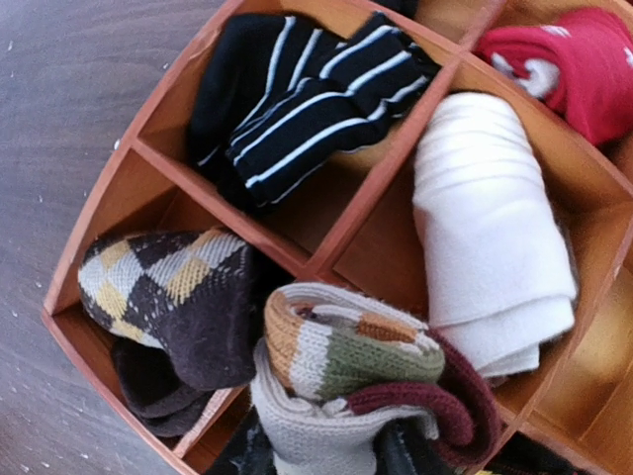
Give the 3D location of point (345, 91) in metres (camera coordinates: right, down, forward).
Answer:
(0.009, -0.053, 0.115)

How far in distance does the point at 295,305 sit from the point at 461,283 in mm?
55

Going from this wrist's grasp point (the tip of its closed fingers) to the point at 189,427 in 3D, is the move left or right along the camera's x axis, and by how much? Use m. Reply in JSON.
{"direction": "left", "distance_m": 0.051}

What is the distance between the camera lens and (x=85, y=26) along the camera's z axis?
0.597 feet

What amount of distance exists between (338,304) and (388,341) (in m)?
0.016

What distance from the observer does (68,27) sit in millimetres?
187

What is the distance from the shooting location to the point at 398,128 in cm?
14.0

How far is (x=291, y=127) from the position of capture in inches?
4.42

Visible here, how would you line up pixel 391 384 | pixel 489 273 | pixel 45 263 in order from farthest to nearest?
pixel 45 263 → pixel 489 273 → pixel 391 384

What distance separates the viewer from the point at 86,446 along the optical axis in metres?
0.159

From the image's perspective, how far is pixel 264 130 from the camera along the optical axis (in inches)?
4.49

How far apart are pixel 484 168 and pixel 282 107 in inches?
2.94

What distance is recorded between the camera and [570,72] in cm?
7.9

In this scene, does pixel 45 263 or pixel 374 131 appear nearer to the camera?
pixel 374 131

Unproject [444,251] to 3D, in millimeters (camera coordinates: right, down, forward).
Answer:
(41, 6, 107)

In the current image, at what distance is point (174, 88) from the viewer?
0.117m

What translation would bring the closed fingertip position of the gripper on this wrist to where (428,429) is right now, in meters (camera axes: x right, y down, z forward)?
(0.026, -0.005, -0.019)

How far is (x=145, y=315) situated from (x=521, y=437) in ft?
0.482

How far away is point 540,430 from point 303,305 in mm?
97

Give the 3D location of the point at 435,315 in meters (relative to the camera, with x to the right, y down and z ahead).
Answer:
(0.039, 0.027, 0.108)

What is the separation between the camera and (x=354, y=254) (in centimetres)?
14.3

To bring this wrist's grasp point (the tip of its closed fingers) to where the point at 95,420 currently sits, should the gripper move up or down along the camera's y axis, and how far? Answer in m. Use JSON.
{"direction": "down", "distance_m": 0.064}

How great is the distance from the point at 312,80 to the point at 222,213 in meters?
0.060

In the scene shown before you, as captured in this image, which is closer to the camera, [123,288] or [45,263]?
[123,288]

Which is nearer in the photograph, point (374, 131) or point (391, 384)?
point (391, 384)

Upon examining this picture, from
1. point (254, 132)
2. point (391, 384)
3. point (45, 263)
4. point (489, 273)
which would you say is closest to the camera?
point (391, 384)

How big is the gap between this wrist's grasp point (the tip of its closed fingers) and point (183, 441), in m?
0.064
